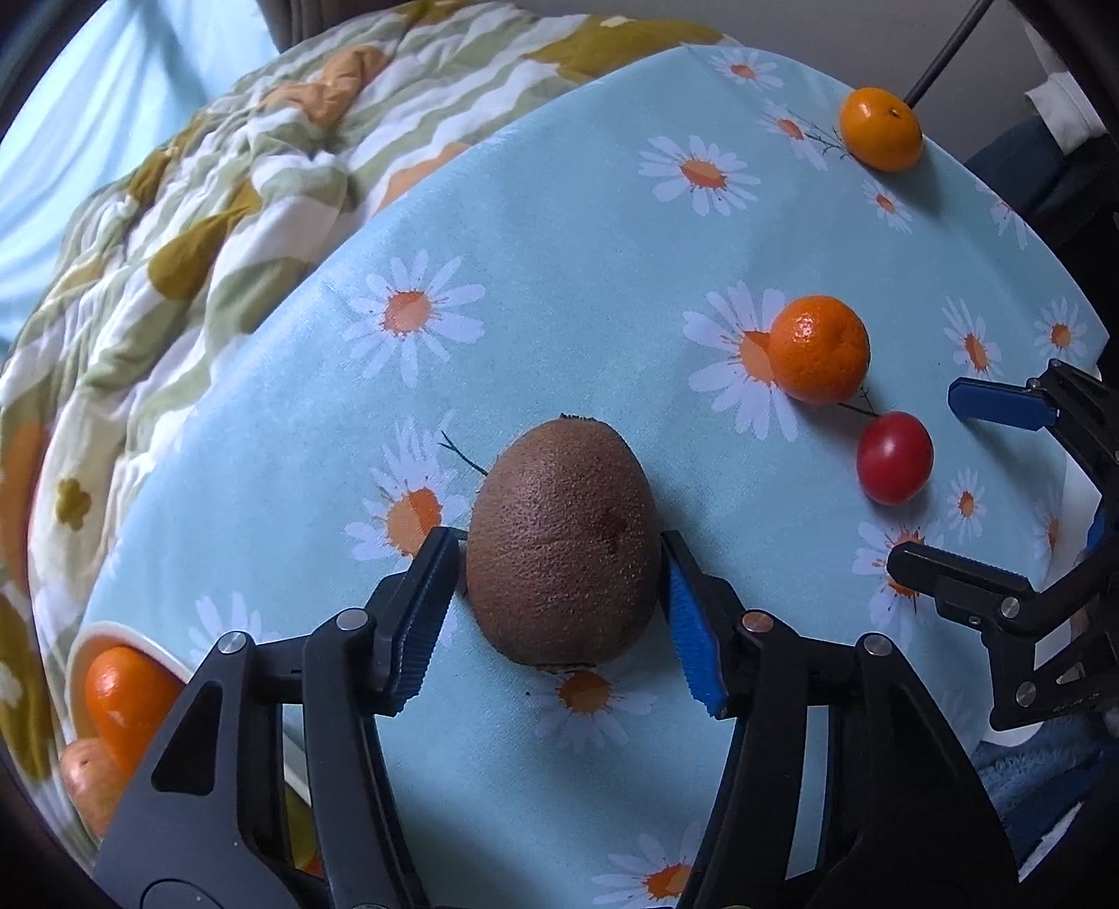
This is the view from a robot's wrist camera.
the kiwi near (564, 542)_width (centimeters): 4.6
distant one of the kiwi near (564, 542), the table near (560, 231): table
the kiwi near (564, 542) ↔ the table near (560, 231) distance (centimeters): 12.1
